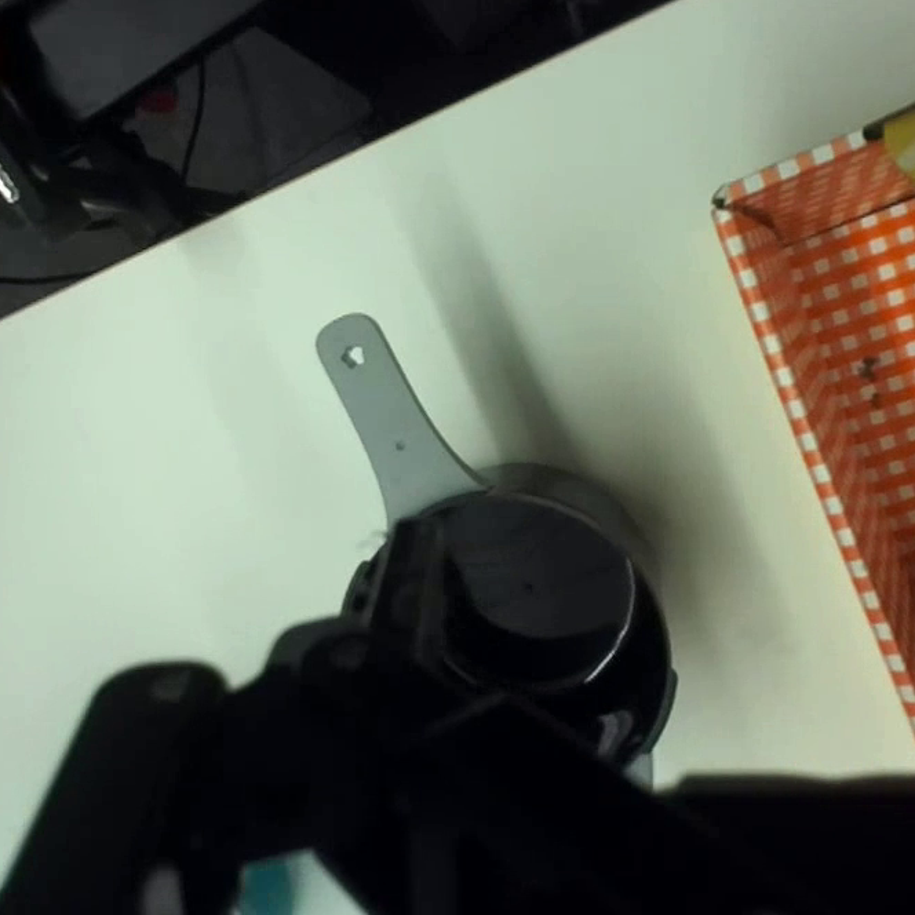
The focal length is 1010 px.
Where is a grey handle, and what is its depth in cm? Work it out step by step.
Pixel: (420, 471)
Opposite edges: (358, 314), (436, 503)
Apparent size = √((436 - 358)² + (503 - 314)²) = 204 px
Real size ≈ 7.1 cm
Depth = focal length × real size / apparent size = 1010 × 7.1 / 204 = 35.2 cm
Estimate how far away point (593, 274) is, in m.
0.411
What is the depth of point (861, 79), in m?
0.388
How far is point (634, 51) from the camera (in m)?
0.397
